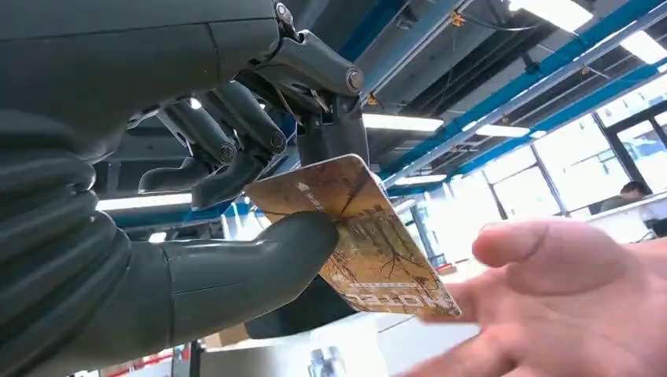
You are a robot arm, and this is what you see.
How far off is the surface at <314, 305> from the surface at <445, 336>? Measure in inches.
8.1 inches
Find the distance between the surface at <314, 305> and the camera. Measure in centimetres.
53.1 centimetres
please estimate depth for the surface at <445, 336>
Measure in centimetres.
41.6 centimetres
